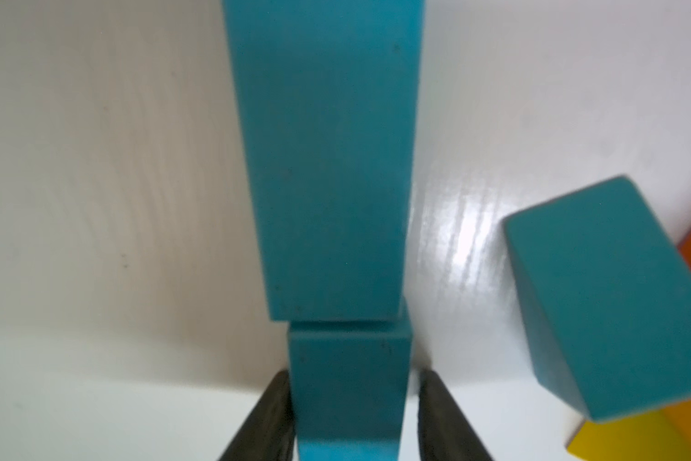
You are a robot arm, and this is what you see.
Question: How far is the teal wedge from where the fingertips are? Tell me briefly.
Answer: roughly 0.072m

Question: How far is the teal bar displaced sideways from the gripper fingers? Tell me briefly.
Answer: 0.003m left, approximately.

